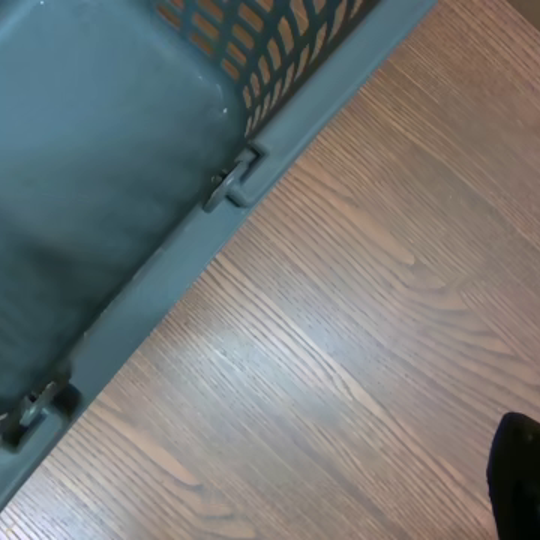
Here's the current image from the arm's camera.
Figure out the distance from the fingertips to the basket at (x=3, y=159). roughly 0.402 m
